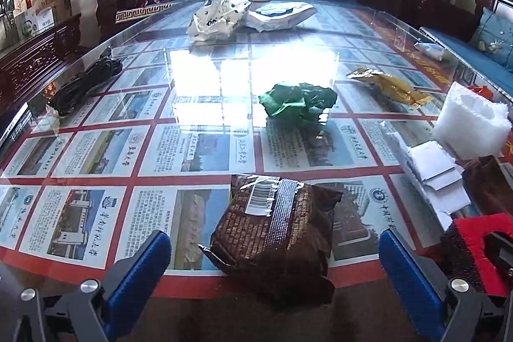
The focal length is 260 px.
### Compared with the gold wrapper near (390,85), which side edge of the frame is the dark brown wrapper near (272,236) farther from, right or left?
right

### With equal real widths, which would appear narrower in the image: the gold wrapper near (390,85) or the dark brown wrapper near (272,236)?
the gold wrapper

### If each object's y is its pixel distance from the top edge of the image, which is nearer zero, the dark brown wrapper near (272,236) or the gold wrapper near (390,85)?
the gold wrapper

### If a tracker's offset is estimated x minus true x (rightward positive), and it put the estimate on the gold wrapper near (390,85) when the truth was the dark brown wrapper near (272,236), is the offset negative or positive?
positive

